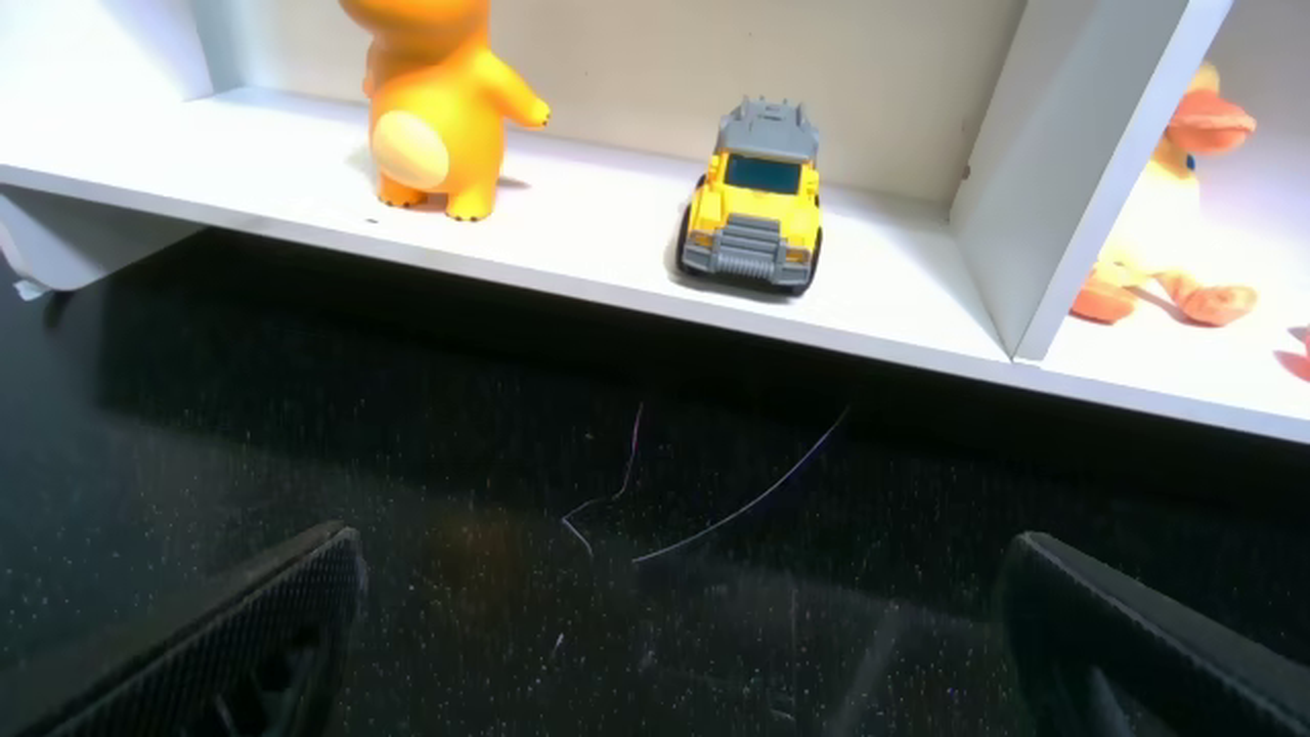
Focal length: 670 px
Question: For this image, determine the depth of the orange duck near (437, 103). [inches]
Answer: The depth is 12 in.

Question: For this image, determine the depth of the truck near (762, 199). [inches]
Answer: The depth is 11 in.

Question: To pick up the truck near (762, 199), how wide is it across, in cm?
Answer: Around 5 cm, I'd say.

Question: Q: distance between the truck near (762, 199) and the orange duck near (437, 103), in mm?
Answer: Roughly 155 mm.

